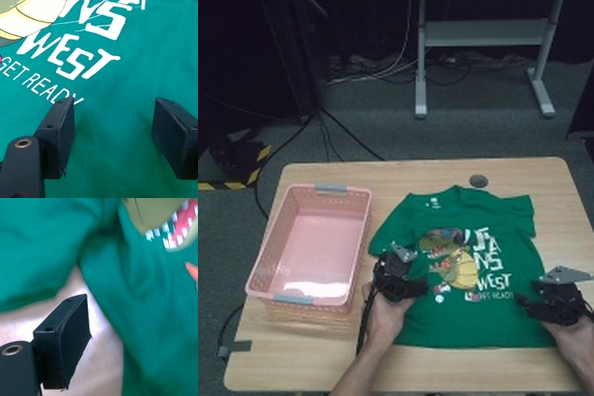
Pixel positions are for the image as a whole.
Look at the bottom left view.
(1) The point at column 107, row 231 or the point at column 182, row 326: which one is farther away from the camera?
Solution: The point at column 107, row 231
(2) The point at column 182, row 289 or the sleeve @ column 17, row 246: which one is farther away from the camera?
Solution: The sleeve @ column 17, row 246
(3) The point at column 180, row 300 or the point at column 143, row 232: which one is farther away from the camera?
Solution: The point at column 143, row 232
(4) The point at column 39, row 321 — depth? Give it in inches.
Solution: Roughly 5.1 inches
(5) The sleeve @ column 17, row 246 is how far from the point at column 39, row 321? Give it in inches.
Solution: Roughly 2.2 inches
